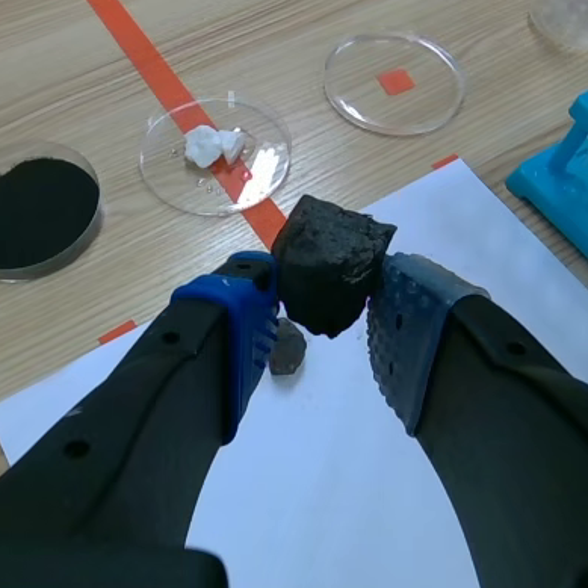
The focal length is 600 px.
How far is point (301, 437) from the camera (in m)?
0.275
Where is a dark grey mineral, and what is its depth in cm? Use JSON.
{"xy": [331, 248], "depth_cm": 14.3}
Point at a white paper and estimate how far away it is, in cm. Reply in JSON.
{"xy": [324, 513], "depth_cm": 25.9}
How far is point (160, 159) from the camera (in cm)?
35.4
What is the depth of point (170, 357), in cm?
9.9
